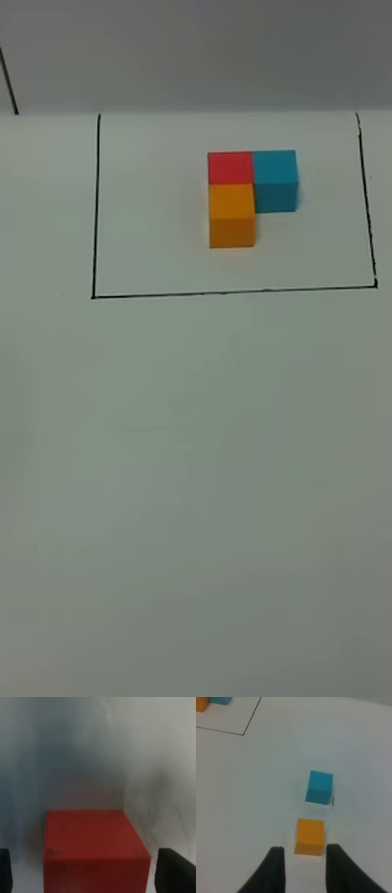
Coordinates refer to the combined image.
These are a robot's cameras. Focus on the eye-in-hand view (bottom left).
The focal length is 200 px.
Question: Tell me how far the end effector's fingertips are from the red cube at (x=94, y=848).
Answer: 23 mm

